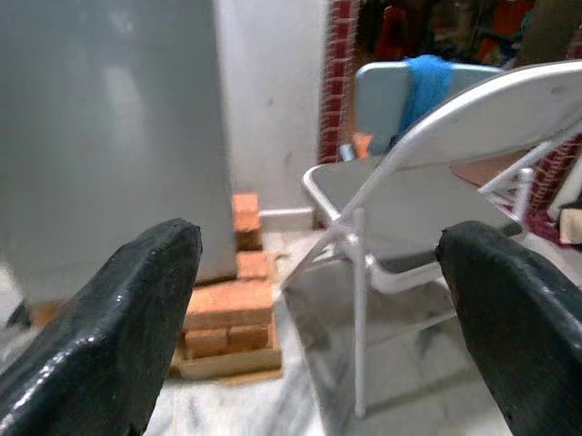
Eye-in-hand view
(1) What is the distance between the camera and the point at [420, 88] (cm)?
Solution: 86.6 centimetres
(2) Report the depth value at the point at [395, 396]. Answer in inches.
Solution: 33.2 inches
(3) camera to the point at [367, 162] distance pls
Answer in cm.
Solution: 92.9 centimetres
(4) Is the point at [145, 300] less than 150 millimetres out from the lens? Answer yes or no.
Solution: yes
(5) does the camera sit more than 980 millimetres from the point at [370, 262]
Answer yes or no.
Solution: no
